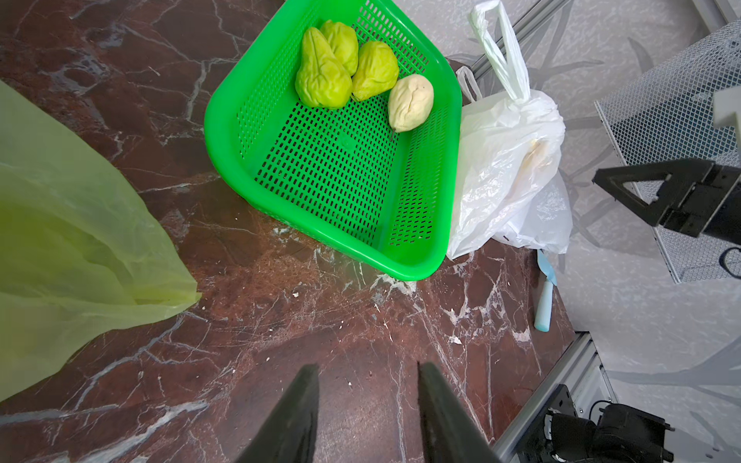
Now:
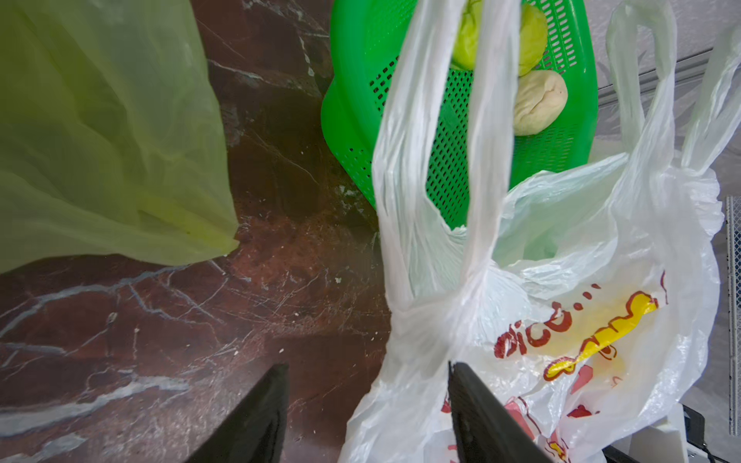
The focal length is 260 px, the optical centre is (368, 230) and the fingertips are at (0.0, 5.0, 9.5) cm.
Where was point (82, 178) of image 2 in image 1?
[96, 291]
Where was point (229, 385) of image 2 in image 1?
[235, 394]
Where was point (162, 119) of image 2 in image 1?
[127, 243]
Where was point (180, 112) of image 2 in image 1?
[136, 234]
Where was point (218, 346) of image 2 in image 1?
[219, 370]
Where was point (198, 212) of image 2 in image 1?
[169, 285]
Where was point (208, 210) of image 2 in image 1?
[175, 281]
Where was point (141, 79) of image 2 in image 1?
[109, 229]
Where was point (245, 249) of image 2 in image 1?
[217, 299]
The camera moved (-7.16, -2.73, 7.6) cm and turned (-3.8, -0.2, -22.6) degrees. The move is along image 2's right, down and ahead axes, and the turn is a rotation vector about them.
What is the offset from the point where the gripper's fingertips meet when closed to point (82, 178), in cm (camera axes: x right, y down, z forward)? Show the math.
Same point in image 1: (96, 291)
Lens distortion: small, but non-square pixels can throw off triangulation
Depth: about 9.3 cm
Right of the camera: about -10.3 cm
Down from the camera: about -1.7 cm
From the fingertips = (right, down, depth) - fingertips = (-10.3, -1.7, 9.3) - (0.0, 5.0, 9.5) = (-10.3, -6.7, -0.2) cm
Between the fingers? no
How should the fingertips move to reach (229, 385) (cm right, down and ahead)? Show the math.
Same point in image 1: (235, 394)
Lens distortion: small
With the camera's turn undone = (235, 394) rotated by (3.8, 0.2, 22.6) degrees = (192, 311)
Parallax in y = 311 - 385 = -74 px
Pixels from centre = 311 - 230 = 81 px
Depth = (focal length * move down - pixels from centre * move ahead) / parallax = (260 * (-2.73) - 81 * 7.6) / (-74) = (-709.8 - 615.6) / (-74) = -1325.4 / (-74) = 17.9 cm
Right of the camera: about -9.6 cm
Down from the camera: about 10.0 cm
From the fingertips = (right, down, depth) - fingertips = (-9.6, 10.0, 17.9) - (0.0, 5.0, 9.5) = (-9.6, 5.0, 8.4) cm
Between the fingers? no
